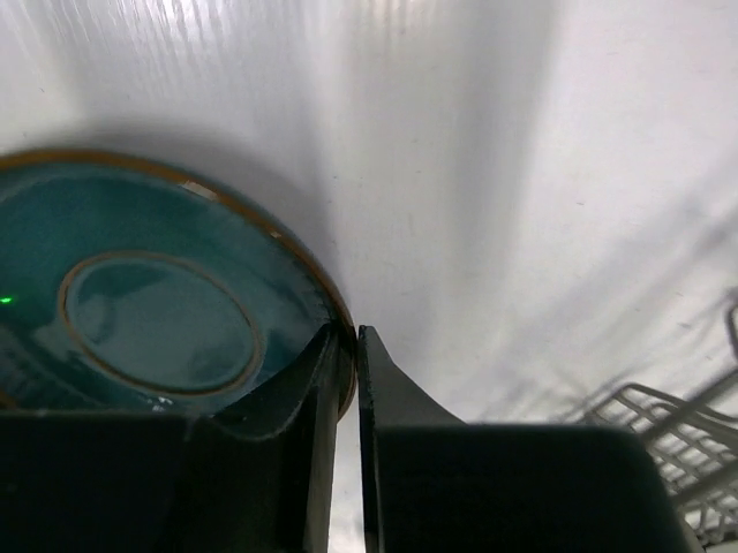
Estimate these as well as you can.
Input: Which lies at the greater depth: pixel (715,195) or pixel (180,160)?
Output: pixel (715,195)
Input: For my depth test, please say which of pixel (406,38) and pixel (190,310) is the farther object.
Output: pixel (190,310)
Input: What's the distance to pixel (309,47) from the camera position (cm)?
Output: 12.5 cm
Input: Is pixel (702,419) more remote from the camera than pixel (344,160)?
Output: yes
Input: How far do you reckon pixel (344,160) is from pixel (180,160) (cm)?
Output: 5.1 cm
